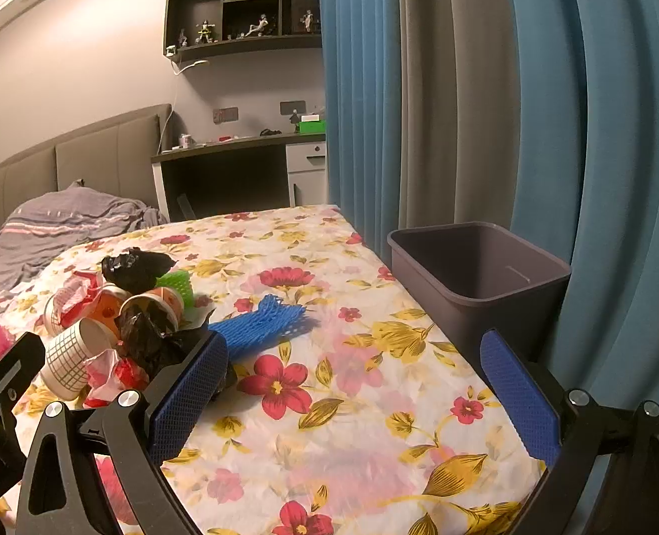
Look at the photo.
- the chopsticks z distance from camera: not in this picture
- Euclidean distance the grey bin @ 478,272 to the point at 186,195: 169.4cm
